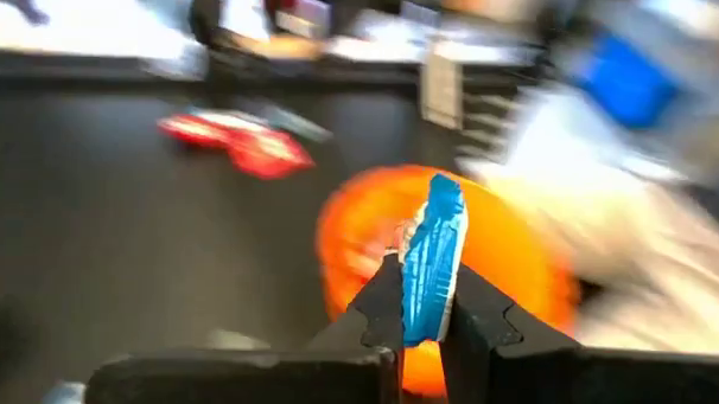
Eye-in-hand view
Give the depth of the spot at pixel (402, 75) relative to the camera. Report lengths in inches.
27.3 in

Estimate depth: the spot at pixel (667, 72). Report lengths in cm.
194.3 cm

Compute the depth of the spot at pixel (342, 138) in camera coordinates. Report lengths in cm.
58.0 cm

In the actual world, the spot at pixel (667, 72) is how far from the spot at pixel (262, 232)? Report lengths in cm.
237.9 cm

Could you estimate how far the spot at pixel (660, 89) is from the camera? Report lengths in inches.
77.9 in

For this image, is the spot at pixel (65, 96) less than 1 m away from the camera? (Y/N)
Y

